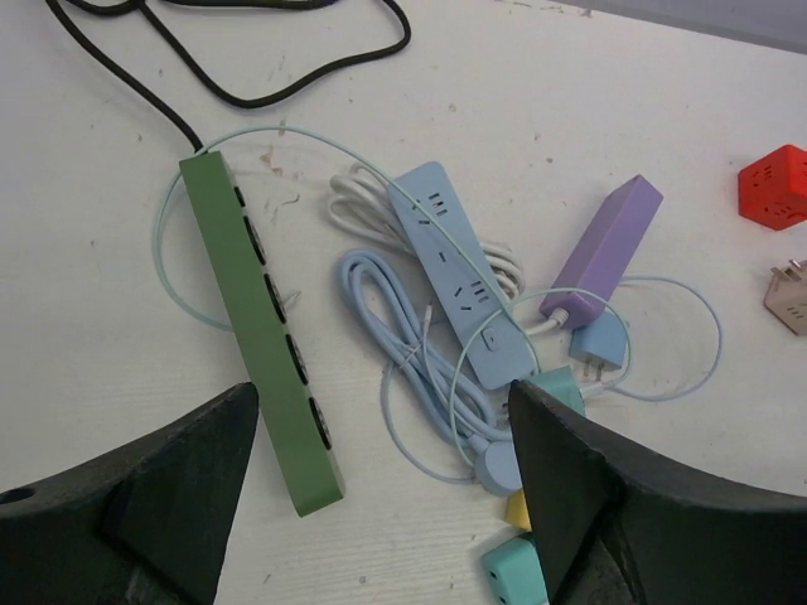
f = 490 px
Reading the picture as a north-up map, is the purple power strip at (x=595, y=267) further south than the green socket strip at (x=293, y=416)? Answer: no
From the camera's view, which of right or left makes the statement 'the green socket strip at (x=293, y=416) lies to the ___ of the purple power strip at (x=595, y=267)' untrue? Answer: right
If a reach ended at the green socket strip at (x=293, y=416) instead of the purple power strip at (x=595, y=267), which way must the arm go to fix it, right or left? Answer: right
